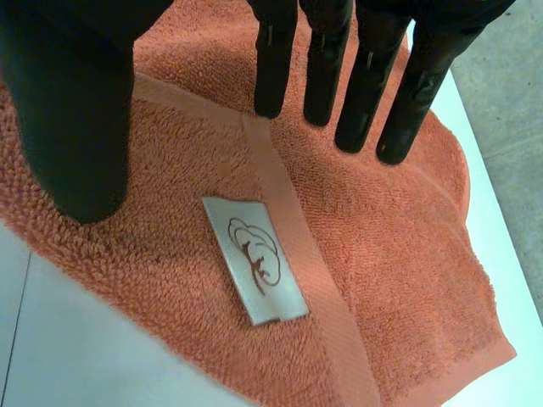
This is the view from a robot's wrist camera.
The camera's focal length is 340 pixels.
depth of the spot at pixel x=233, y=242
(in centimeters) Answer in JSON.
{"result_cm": 14.2}
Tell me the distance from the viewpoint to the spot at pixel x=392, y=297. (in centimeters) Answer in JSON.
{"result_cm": 20.5}
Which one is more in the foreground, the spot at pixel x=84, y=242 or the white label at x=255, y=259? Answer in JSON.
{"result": "spot at pixel x=84, y=242"}
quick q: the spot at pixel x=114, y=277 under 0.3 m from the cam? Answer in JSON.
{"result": true}
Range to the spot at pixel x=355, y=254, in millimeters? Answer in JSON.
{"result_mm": 196}
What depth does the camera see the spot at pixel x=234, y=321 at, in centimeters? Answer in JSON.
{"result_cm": 13.1}
